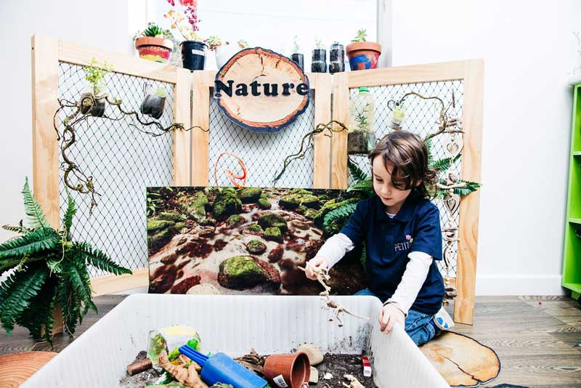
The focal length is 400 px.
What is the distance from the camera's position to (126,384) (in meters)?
1.24

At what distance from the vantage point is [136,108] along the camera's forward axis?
2.32 meters

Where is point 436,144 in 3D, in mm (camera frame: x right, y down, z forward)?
(837, -284, 2301)

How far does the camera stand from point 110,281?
2.04 m

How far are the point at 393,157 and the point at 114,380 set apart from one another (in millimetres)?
1161

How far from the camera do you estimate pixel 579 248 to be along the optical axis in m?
2.44

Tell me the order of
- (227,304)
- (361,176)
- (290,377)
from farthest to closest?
(361,176), (227,304), (290,377)

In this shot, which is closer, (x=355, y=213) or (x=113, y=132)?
(x=355, y=213)

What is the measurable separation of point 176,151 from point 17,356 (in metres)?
1.28

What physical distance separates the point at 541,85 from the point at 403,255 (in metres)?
1.60

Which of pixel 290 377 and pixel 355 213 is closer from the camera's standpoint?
pixel 290 377

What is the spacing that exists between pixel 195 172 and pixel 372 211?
108cm

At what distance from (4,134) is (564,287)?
3.43m

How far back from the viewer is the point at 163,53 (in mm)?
2246

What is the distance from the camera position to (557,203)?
2469 mm

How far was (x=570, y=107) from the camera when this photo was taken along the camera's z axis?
7.95 feet

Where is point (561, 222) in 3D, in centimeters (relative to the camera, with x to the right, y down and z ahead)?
(166, 18, 248)

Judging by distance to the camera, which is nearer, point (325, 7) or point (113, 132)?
point (113, 132)

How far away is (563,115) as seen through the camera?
243 centimetres

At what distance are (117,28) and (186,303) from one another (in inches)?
67.7

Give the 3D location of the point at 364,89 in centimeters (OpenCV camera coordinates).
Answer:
(39, -56, 216)

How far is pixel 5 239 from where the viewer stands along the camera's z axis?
2311mm

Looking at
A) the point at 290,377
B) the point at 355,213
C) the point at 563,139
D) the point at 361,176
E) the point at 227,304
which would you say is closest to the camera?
the point at 290,377
